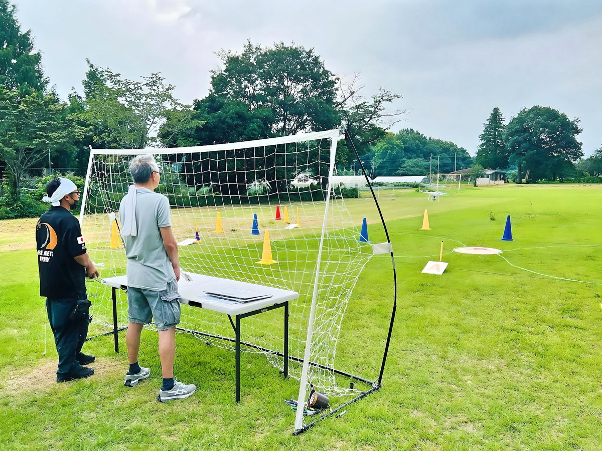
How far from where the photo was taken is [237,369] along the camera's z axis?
9.46 feet

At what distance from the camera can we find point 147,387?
311cm

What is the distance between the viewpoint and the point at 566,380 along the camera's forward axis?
3.12m

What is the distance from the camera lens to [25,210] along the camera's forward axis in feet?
54.7

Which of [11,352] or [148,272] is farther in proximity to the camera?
[11,352]

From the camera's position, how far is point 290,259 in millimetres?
7926

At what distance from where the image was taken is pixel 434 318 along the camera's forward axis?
4539 millimetres

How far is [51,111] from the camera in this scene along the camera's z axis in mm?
18922

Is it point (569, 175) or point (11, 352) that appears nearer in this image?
point (11, 352)

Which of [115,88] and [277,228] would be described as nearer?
[277,228]

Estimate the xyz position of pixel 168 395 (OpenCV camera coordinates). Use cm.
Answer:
(-96, 123, 289)

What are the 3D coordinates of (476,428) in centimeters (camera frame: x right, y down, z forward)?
(113, 130, 256)

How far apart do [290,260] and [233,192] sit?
1270cm

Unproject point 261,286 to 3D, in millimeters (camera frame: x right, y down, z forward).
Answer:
(-346, 540, 3510)

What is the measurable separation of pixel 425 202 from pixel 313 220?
11923mm

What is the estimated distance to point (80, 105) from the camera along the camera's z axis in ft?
97.8

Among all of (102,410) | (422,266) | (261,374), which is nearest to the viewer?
(102,410)

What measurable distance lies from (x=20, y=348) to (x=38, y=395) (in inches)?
41.5

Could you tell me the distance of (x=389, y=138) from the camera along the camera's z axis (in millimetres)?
59656

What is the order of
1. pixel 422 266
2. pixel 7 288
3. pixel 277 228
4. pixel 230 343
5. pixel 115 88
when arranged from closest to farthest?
pixel 230 343, pixel 7 288, pixel 422 266, pixel 277 228, pixel 115 88

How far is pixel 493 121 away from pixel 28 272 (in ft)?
234

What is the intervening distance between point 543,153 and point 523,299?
5609cm

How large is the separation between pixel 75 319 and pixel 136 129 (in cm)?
2247
